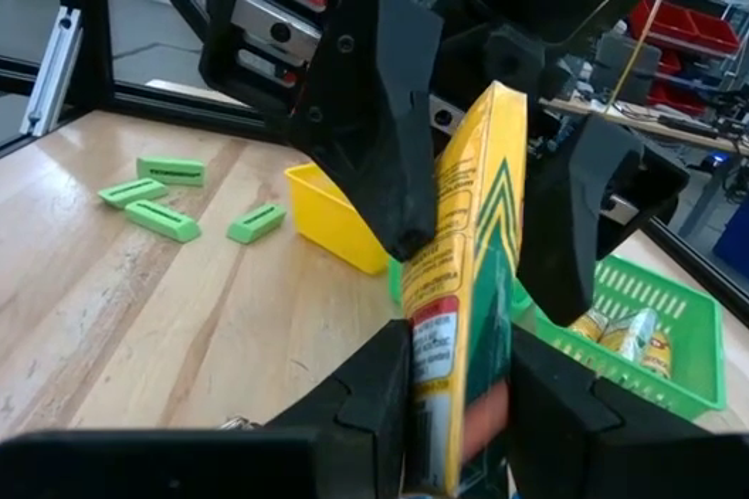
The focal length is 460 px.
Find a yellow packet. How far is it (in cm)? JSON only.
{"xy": [458, 274], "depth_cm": 8.6}
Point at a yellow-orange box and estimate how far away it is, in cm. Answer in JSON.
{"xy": [332, 226], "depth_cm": 38.0}
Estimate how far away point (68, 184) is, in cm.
40.0
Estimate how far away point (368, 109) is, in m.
0.127
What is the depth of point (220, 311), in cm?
30.9
